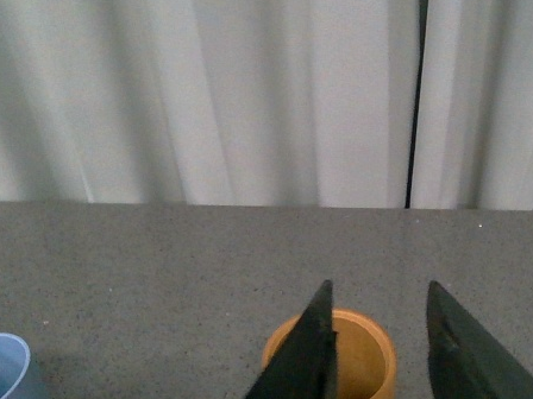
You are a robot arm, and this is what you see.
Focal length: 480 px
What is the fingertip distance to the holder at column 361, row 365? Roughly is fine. roughly 10 inches
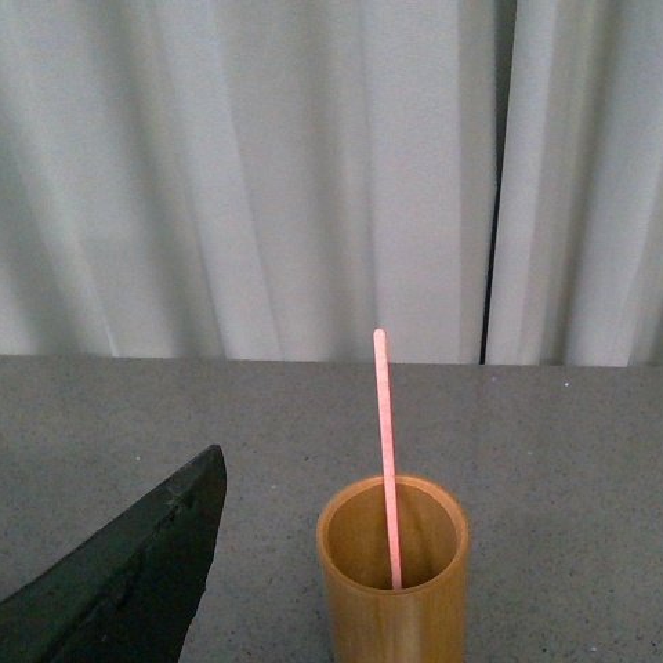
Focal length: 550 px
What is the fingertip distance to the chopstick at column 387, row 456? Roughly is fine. roughly 8 inches
